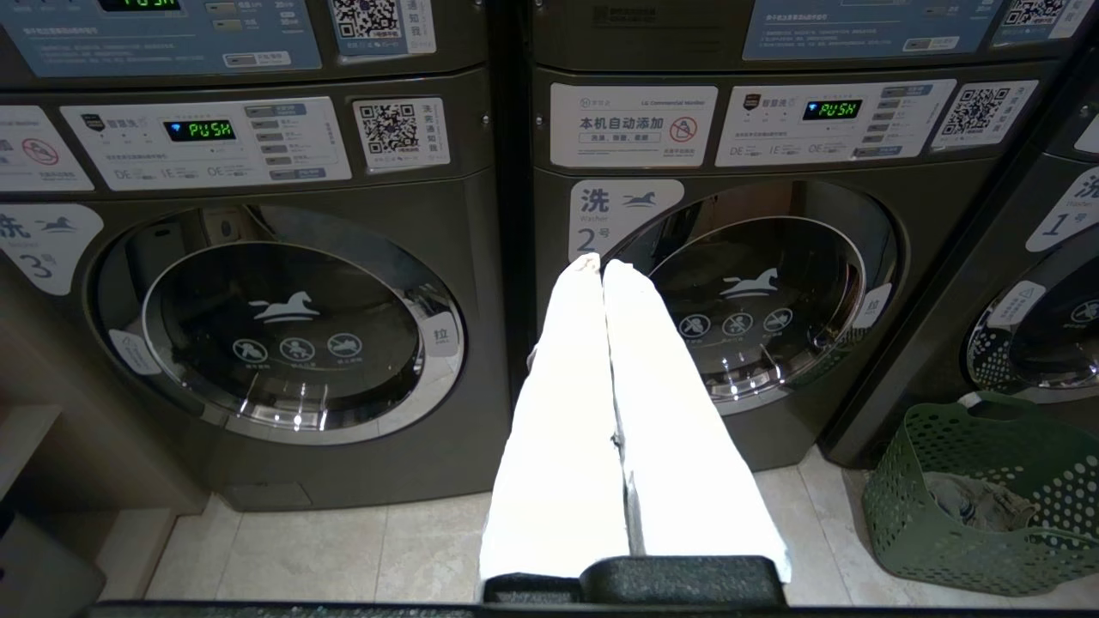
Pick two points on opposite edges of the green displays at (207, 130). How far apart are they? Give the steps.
Real size ≈ 7.2 cm
Edges: (167, 132), (233, 129)
Size in the image = √((233 − 167)² + (132 − 129)²) = 66 px
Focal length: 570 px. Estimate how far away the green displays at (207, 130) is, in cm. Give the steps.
Distance = focal length × real size / size in the image = 570 × 7.2 / 66 = 62.2 cm
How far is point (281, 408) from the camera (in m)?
1.02
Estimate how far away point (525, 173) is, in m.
0.77
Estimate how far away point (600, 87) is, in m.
0.64
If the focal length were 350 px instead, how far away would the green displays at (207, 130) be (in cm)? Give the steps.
Distance = focal length × real size / size in the image = 350 × 7.2 / 66 = 38.2 cm
